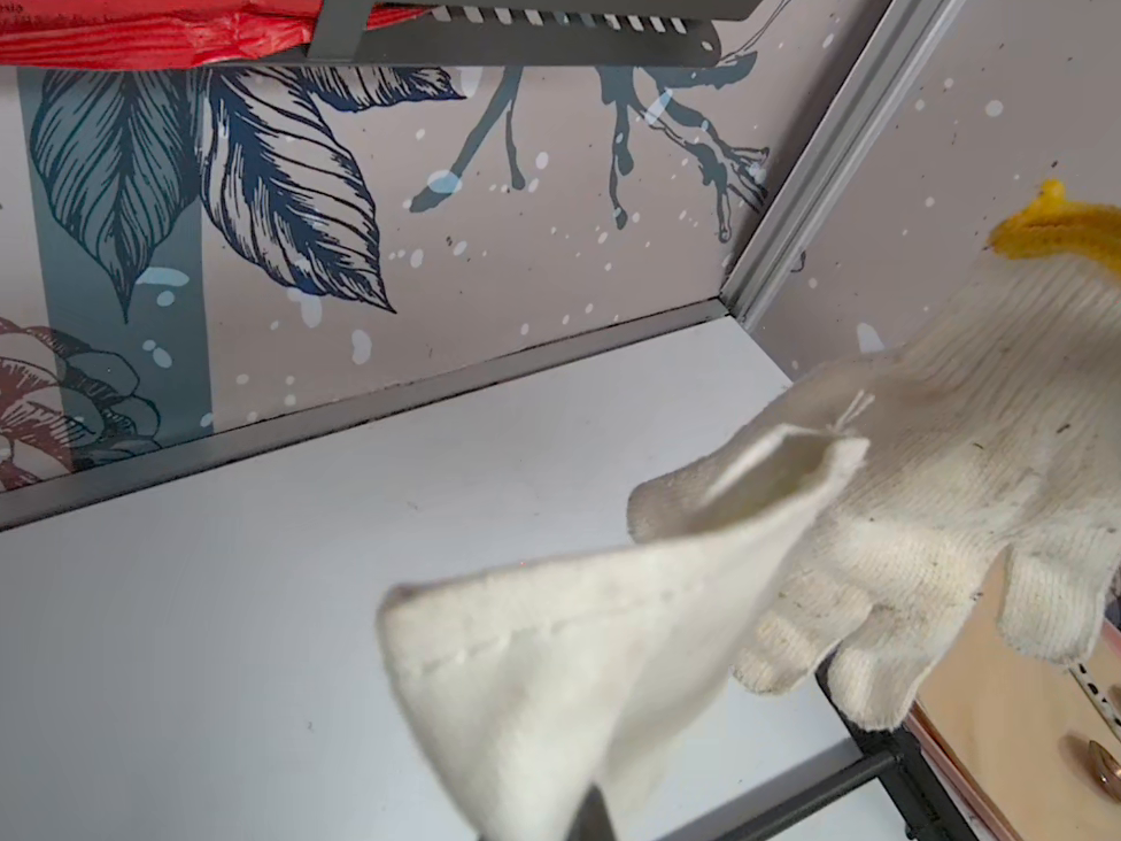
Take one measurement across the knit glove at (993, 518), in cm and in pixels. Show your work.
Real span ≈ 8.8 cm
Endpoints: (883, 353), (1085, 655)
Span in pixels = √((1085 − 883)² + (655 − 353)²) = 363 px
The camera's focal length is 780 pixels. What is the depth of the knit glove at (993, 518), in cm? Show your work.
Depth = focal length × real span ÷ span in pixels = 780 × 8.8 ÷ 363 = 18.9 cm
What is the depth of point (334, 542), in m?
0.495
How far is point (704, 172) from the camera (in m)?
0.735
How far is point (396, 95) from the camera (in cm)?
48.0
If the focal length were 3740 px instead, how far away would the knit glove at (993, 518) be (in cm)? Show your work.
Depth = focal length × real span ÷ span in pixels = 3740 × 8.8 ÷ 363 = 90.7 cm
